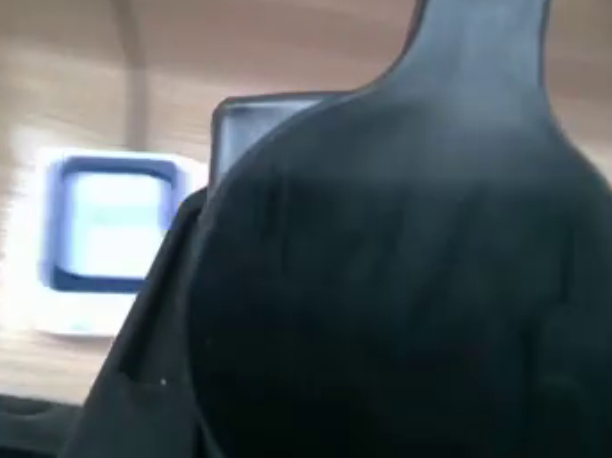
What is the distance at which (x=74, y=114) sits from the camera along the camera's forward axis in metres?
0.452

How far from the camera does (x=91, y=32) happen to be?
481 mm

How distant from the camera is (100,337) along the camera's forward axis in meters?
0.401

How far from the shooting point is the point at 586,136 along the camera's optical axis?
22.20 inches

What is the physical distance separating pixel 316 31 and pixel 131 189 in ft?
0.828

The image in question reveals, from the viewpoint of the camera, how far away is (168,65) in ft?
1.601

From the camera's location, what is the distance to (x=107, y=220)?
14.53 inches

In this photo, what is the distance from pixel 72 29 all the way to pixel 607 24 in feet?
1.720

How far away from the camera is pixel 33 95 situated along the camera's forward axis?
451 mm

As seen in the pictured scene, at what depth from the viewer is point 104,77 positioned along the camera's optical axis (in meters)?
0.469

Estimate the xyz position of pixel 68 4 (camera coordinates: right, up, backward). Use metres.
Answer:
(-0.204, 0.193, -0.485)

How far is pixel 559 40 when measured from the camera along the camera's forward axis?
59.5cm

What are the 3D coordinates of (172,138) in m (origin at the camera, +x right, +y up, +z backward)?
(-0.109, 0.074, -0.467)

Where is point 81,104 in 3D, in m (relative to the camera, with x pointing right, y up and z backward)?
(-0.181, 0.101, -0.457)

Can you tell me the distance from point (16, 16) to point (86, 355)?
0.959 feet
